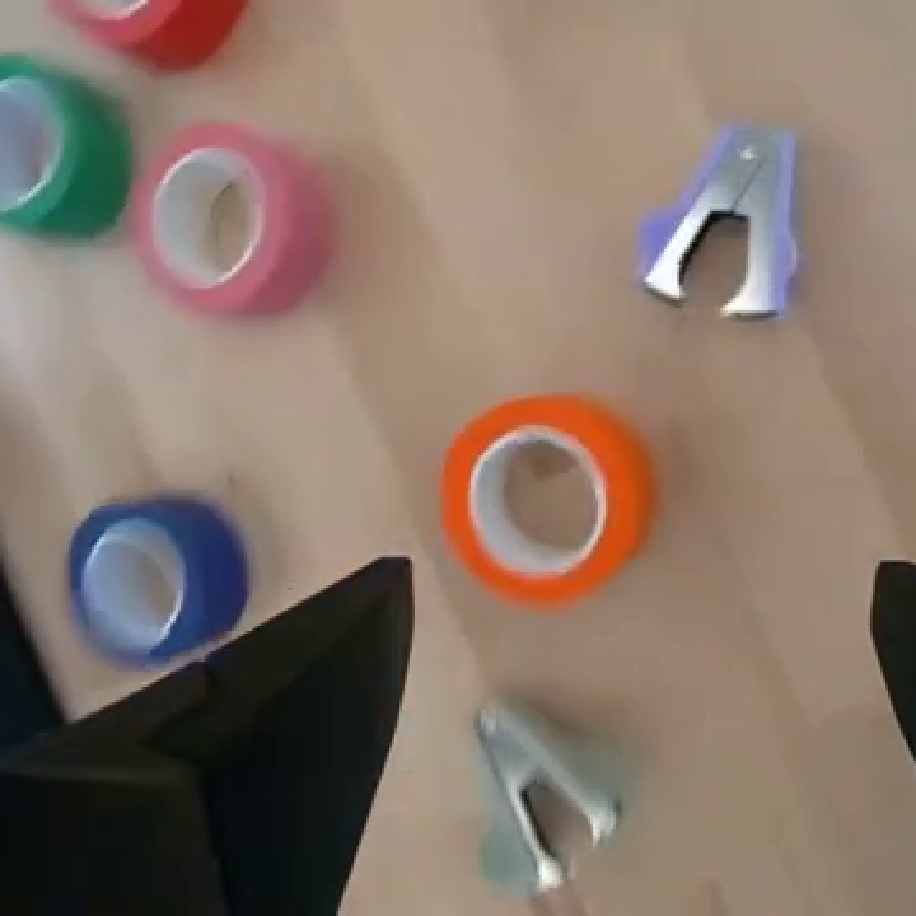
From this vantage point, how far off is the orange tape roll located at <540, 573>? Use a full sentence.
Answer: The camera sees the orange tape roll located at <540, 573> at a depth of 242 millimetres.
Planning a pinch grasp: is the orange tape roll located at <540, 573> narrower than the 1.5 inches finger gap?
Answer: no
